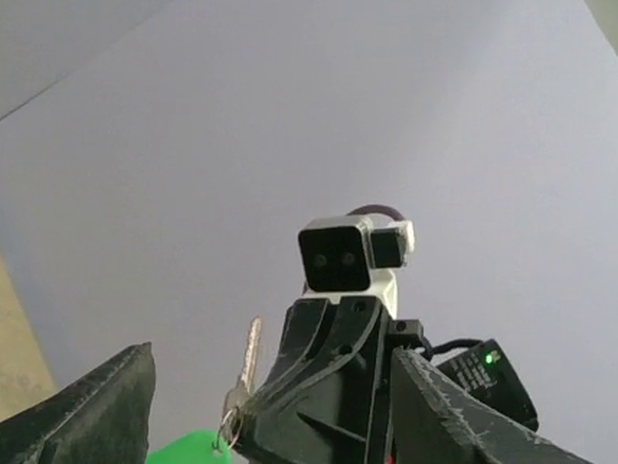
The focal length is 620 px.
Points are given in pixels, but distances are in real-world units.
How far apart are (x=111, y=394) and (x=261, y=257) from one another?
781 millimetres

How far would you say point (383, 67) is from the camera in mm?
898

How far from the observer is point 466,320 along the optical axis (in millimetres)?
816

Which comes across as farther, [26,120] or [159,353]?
[26,120]

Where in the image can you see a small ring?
[229,418]

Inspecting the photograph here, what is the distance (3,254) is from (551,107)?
833mm

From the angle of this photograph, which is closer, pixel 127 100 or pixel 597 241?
pixel 597 241

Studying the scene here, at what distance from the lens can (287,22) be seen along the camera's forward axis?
0.934m

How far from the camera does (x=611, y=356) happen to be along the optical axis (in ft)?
2.515

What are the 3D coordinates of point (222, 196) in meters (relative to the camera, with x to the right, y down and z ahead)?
(-0.128, -0.051, 0.918)

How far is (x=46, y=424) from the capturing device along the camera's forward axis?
94 mm

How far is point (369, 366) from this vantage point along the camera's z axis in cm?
31.6

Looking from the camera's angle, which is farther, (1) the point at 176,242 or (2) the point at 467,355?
(1) the point at 176,242

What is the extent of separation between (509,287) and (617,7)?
1642 mm

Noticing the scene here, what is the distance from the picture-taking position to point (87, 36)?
37.14 inches

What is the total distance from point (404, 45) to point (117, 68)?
448 millimetres

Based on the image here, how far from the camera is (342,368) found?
0.306 m

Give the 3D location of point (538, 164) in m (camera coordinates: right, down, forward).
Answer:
(0.308, -0.089, 0.839)
